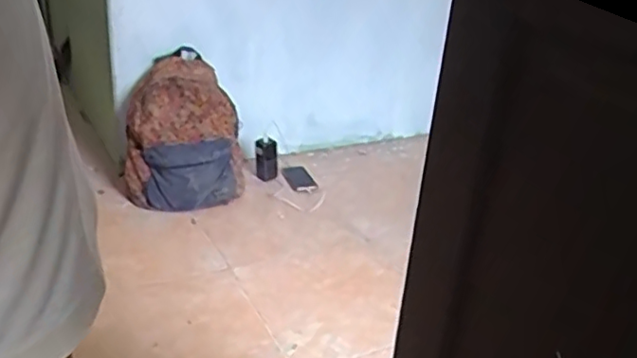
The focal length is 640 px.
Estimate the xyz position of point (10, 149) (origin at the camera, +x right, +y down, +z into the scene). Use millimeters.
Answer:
(-125, -12, 262)

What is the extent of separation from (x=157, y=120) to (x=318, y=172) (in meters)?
0.563

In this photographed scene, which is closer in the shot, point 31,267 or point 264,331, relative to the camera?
point 31,267

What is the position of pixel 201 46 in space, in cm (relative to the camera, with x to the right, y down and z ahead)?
(-32.6, -36.8, 179.2)

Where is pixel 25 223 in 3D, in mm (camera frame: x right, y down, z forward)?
(-129, 19, 284)

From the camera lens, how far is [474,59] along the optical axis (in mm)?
636

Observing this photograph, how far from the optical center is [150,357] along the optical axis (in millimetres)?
1293

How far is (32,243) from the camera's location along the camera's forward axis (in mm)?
290

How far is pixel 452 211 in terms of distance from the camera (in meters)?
0.728

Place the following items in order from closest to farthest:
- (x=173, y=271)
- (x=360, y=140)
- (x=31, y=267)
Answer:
(x=31, y=267) < (x=173, y=271) < (x=360, y=140)

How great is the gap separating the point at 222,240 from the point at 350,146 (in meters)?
0.638

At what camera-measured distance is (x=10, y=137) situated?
10.21 inches

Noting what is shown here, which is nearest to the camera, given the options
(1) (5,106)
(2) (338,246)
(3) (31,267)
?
(1) (5,106)

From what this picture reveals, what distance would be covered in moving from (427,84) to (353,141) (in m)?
0.503

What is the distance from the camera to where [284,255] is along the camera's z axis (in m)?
1.658

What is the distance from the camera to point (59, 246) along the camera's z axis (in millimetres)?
305

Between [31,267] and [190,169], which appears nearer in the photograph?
[31,267]

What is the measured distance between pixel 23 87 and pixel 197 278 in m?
1.282

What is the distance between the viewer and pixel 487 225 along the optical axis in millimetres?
654

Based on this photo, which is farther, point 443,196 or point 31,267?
point 443,196

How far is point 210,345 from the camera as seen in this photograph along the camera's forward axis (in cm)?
130.3

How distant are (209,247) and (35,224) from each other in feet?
4.482

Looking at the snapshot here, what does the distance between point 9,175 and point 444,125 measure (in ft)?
1.812
